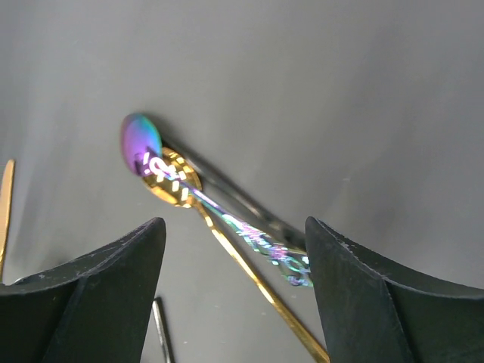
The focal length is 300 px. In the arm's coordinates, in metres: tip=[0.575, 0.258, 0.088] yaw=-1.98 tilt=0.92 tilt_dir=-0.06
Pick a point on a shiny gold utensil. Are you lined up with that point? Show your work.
Shiny gold utensil: pixel (167, 189)
Where the gripper would land if lowered vertically: (271, 211)
Offset right in the picture ≈ -0.077 m
Offset up in the picture ≈ 0.014 m
Picture right, in the arm's axes = (cos(yaw), sin(yaw)) = (cos(-1.98), sin(-1.98)) = (-0.398, -0.917)
Picture up, in the arm's axes = (-sin(yaw), cos(yaw)) = (0.917, -0.398)
Move = offset right * picture right + offset up * picture up = -0.077 * (-0.398, -0.917) + 0.014 * (0.917, -0.398) = (0.043, 0.065) m
New position = tip + move = (0.575, 0.258) + (0.043, 0.065) = (0.618, 0.323) m
Length of the move = sqrt(0.043^2 + 0.065^2) = 0.078 m
Lined up (within 0.02 m)? 0.078 >= 0.02, so no
